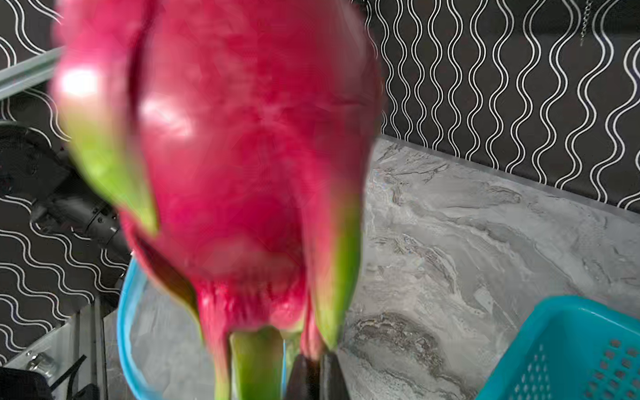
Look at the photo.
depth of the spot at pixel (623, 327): 25.1 centimetres
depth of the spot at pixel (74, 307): 60.3 centimetres
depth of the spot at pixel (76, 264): 58.1 centimetres
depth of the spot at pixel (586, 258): 40.5 centimetres
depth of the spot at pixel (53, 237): 54.5 centimetres
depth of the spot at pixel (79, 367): 50.7 centimetres
